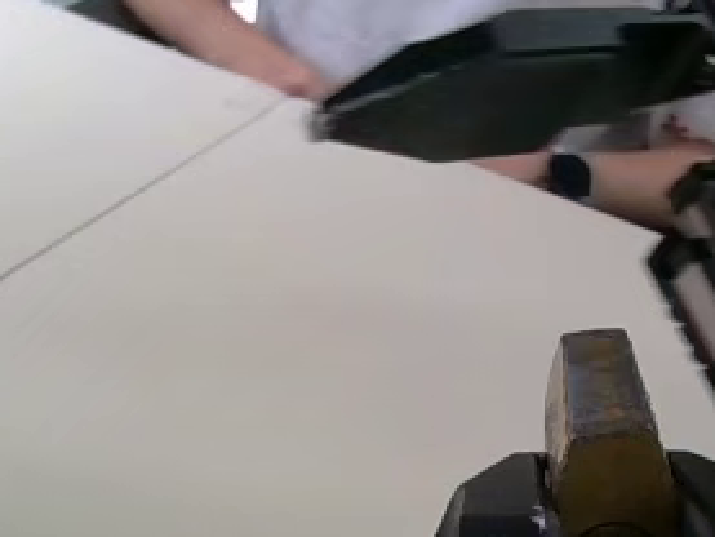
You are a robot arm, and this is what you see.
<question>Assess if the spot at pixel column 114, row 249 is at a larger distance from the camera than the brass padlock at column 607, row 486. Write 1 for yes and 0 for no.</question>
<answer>1</answer>
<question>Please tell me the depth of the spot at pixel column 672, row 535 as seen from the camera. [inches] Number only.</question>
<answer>3.3</answer>
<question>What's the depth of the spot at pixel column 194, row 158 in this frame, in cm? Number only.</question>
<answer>52.1</answer>
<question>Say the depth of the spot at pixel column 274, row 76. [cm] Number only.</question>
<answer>80.0</answer>
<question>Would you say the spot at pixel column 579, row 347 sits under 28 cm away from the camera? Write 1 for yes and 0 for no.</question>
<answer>1</answer>
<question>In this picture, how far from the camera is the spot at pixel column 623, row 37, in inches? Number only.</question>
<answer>5.7</answer>
